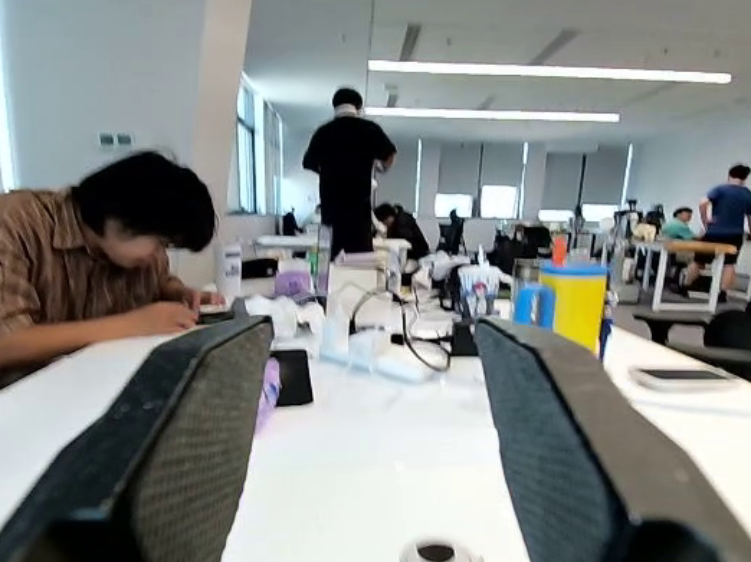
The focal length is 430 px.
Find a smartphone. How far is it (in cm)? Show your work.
Position in the image: (655, 378)
Endpoints: (633, 380), (737, 380)
Span in pixels = 737 - 633 = 104 px
Physical span ~ 17.7 cm
Distance = focal length * physical span / span in pixels = 430 * 17.7 / 104 = 73.2 cm
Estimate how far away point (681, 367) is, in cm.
77.5
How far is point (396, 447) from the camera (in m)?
0.509
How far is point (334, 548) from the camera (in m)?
0.357
